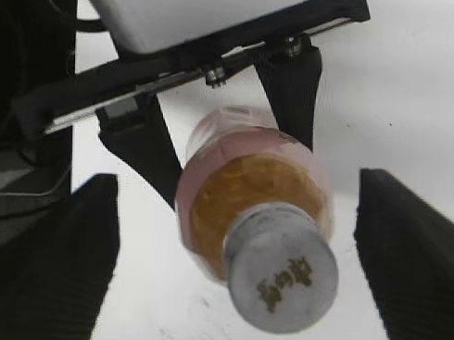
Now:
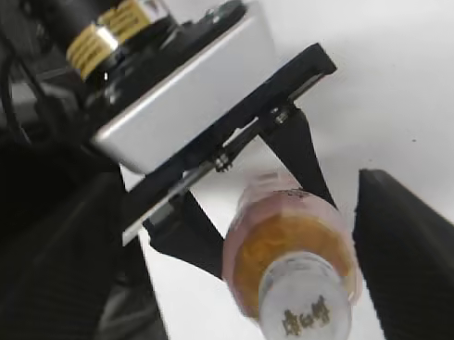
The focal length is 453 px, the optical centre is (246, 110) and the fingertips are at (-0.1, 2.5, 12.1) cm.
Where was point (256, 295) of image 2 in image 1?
[219, 238]
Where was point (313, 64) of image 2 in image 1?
[346, 5]
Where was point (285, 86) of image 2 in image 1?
[307, 18]
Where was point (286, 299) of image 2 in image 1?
[266, 256]
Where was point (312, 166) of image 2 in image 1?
[307, 115]
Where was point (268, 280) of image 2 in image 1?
[245, 229]
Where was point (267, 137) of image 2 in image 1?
[270, 66]
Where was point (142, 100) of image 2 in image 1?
out of view
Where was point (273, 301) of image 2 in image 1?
[250, 256]
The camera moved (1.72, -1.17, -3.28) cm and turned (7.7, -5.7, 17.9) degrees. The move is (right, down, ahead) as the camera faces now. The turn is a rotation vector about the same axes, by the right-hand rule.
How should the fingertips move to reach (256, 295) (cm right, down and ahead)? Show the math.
In image 1: (219, 238)
Lens distortion: small
With the camera's turn undone = (219, 238) rotated by (-7.7, 5.7, -17.9) degrees = (316, 301)
Parallax in x = 316 − 256 = 60 px
Pixels from centre = 316 − 246 = 70 px
Depth = (focal length × move right − pixels from centre × move ahead) / parallax = (453 × 1.72 − 70 × (-3.28)) / 60 = (779.16 − (-229.6)) / 60 = 1008.76 / 60 = 16.8 cm
Right of the camera = (x − centre x) × depth / focal length = (256 − 246) × 16.8 / 453 = 0.4 cm
Down from the camera = (y − centre y) × depth / focal length = (295 − 110) × 16.8 / 453 = 6.9 cm
Offset = (right, down, depth) − fingertips = (0.4, 6.9, 16.8) − (-0.1, 2.5, 12.1) = (0.5, 4.4, 4.7) cm
If I closed now, would that point be between the fingertips? no
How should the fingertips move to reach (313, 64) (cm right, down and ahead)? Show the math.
In image 1: (346, 5)
Lens distortion: small
With the camera's turn undone = (346, 5) rotated by (-7.7, 5.7, -17.9) degrees = (362, 33)
Parallax in x = 362 − 313 = 49 px
Pixels from centre = 362 − 246 = 116 px
Depth = (focal length × move right − pixels from centre × move ahead) / parallax = (453 × 1.72 − 116 × (-3.28)) / 49 = (779.16 − (-380.48)) / 49 = 1159.64 / 49 = 23.7 cm
Right of the camera = (x − centre x) × depth / focal length = (313 − 246) × 23.7 / 453 = 3.5 cm
Down from the camera = (y − centre y) × depth / focal length = (64 − 110) × 23.7 / 453 = -2.4 cm
Offset = (right, down, depth) − fingertips = (3.5, -2.4, 23.7) − (-0.1, 2.5, 12.1) = (3.6, -4.9, 11.6) cm
If I closed now, would that point be between the fingertips? no
